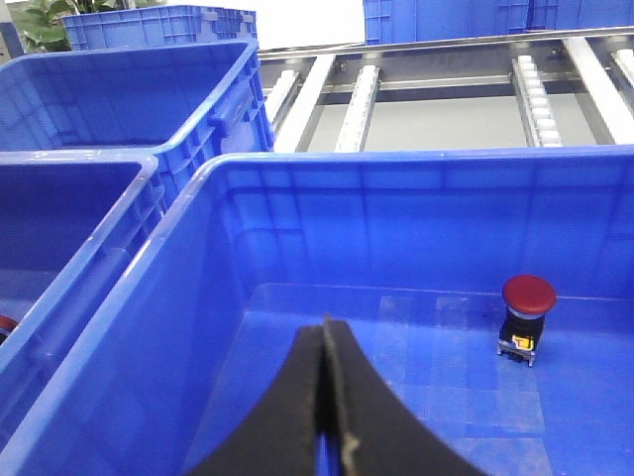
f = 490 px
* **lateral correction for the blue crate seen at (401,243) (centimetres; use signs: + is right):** 7.8
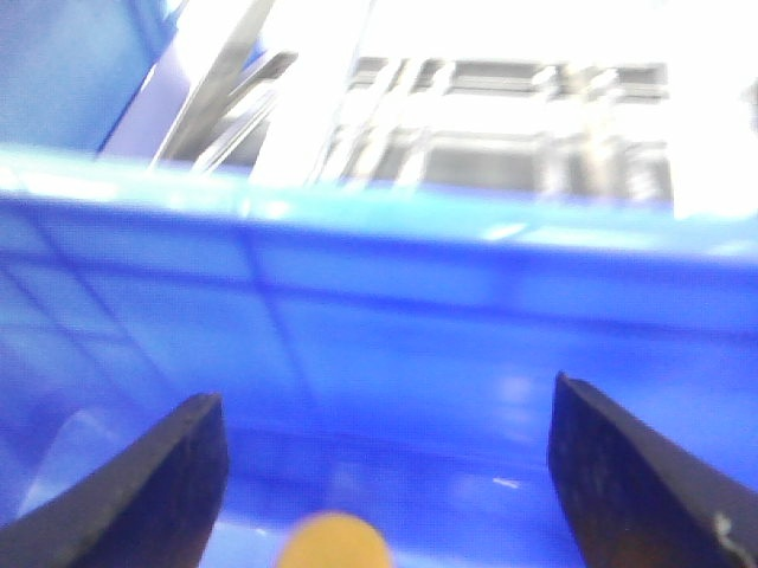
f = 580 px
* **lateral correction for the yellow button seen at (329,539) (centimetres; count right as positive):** -1.8
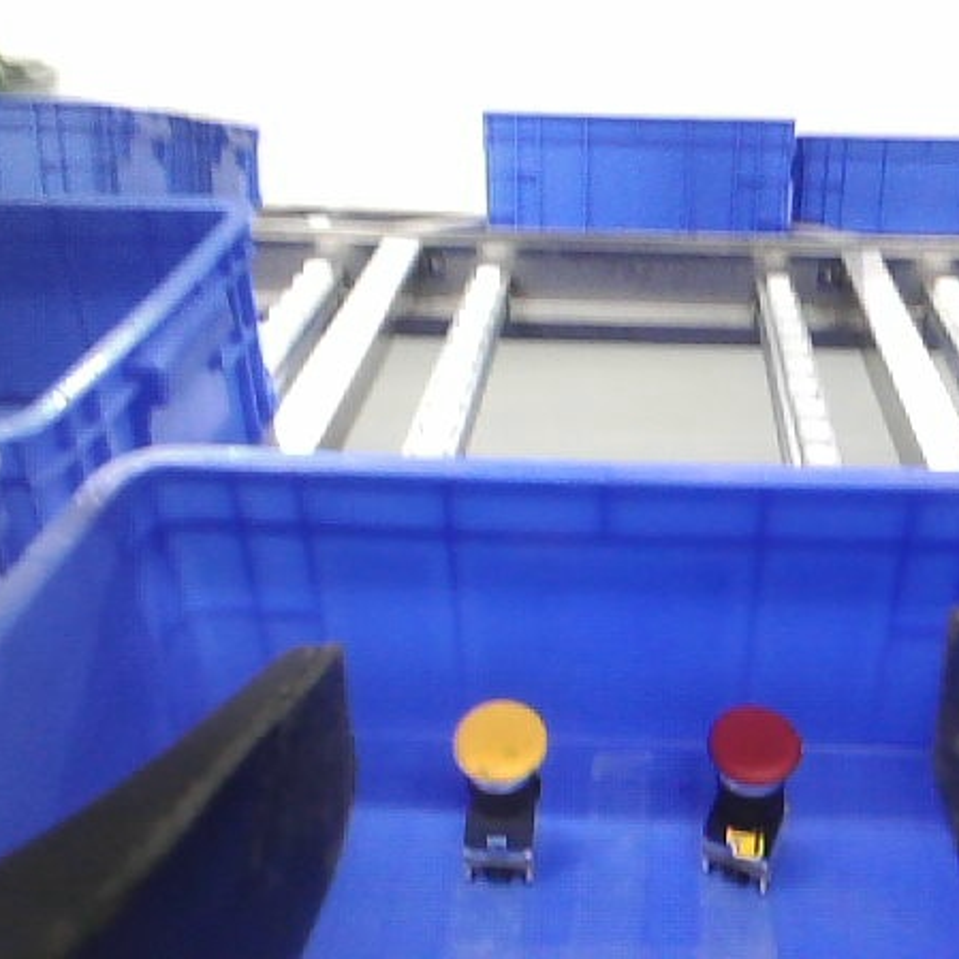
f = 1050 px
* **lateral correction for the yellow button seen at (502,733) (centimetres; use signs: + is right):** -5.4
